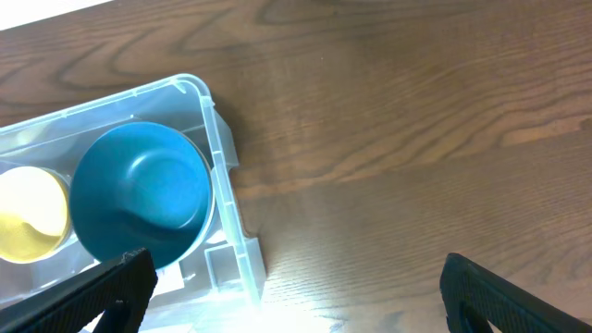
lens-to-blue bowl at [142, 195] distance = 15.6 inches
range to the yellow cup from gripper tips = 17.5 inches
L/R of the container at [208, 290] w.r.t. gripper = Left
the container at [208, 290] along-axis offset from the fingertips = 9.1 inches
left or right from the fingertips to the blue bowl = Left
